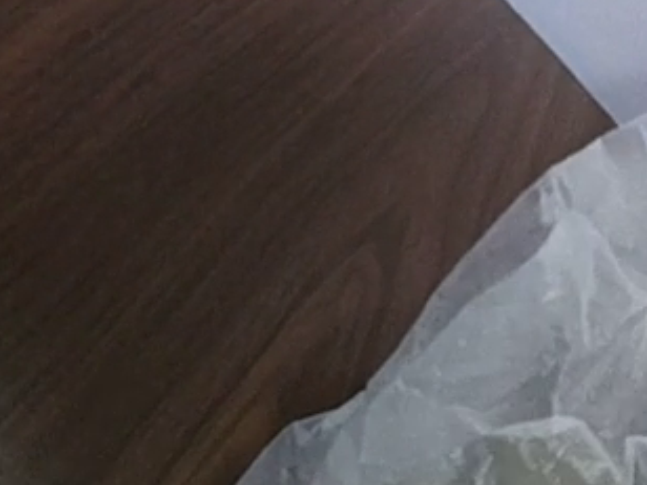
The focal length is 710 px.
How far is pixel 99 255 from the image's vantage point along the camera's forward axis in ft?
0.58

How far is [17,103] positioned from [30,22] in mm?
32

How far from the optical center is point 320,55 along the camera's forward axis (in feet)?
0.89

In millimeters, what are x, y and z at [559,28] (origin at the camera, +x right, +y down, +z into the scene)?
(170, -149, 469)

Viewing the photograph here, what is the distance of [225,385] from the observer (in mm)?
182

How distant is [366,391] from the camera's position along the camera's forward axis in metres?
0.21

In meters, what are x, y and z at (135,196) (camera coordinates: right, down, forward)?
(-0.052, -0.013, 0.190)

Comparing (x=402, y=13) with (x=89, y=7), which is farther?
(x=402, y=13)

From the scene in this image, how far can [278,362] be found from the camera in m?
0.20

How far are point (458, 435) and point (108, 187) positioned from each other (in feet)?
0.42

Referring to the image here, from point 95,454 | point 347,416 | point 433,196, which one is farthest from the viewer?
point 433,196

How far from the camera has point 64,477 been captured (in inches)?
5.71

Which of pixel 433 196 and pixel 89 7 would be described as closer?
pixel 89 7

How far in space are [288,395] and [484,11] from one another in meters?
0.28

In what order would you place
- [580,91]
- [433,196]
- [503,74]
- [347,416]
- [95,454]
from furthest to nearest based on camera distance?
[580,91] > [503,74] > [433,196] > [347,416] > [95,454]

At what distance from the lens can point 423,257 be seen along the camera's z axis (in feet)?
0.83

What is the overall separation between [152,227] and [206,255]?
0.057ft

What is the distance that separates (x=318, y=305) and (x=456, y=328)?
0.179 feet

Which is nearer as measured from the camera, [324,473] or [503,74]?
[324,473]

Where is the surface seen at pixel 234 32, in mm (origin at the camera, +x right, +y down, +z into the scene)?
(-32, -76, 246)

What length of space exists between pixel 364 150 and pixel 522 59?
17.6cm

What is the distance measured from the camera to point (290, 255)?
216 mm

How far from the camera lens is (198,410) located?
6.83 inches
